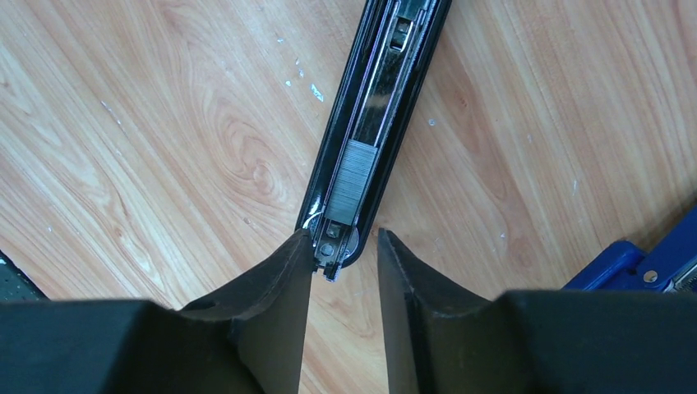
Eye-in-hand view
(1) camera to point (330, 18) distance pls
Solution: 0.149m
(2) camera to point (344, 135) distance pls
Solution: 0.136m
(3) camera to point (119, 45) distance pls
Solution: 0.160m
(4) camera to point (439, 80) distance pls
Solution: 0.154m
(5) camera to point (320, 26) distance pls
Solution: 0.150m
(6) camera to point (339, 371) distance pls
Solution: 0.219m
